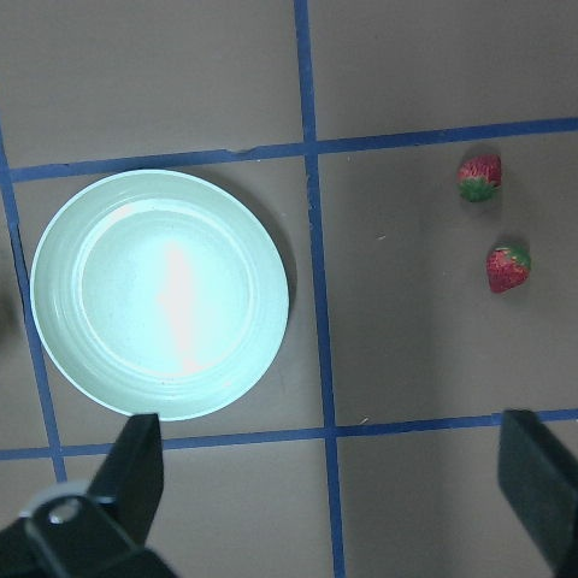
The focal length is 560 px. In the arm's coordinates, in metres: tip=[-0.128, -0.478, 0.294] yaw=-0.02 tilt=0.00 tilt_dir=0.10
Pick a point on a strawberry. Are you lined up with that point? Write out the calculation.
Strawberry: pixel (481, 171)
Going straight down, the gripper lands at: (311, 260)
Error right in the image ≈ 0.122 m
Error up in the image ≈ 0.067 m
Image right, in the arm's axes = (cos(yaw), sin(yaw)) = (cos(-0.02), sin(-0.02)) = (1.000, -0.020)
Image up, in the arm's axes = (-sin(yaw), cos(yaw)) = (0.020, 1.000)
Move = error right × image right + error up × image up = 0.122 × (1.000, -0.020) + 0.067 × (0.020, 1.000) = (0.123, 0.065) m
Target = tip + move = (-0.128, -0.478) + (0.123, 0.065) = (-0.005, -0.413) m
Distance to move = √(0.123² + 0.065²) = 0.139 m
Lined up (within 0.02 m)? 0.139 ≥ 0.02, so no
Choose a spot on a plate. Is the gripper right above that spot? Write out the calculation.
Plate: pixel (160, 282)
Going straight down, the gripper lands at: (311, 260)
Error right in the image ≈ -0.119 m
Error up in the image ≈ -0.014 m
Image right, in the arm's axes = (cos(yaw), sin(yaw)) = (cos(-0.02), sin(-0.02)) = (1.000, -0.020)
Image up, in the arm's axes = (-sin(yaw), cos(yaw)) = (0.020, 1.000)
Move = error right × image right + error up × image up = -0.119 × (1.000, -0.020) + (-0.014) × (0.020, 1.000) = (-0.119, -0.012) m
Target = tip + move = (-0.128, -0.478) + (-0.119, -0.012) = (-0.247, -0.490) m
Distance to move = √((-0.119)² + (-0.012)²) = 0.120 m
Lined up (within 0.02 m)? 0.120 ≥ 0.02, so no
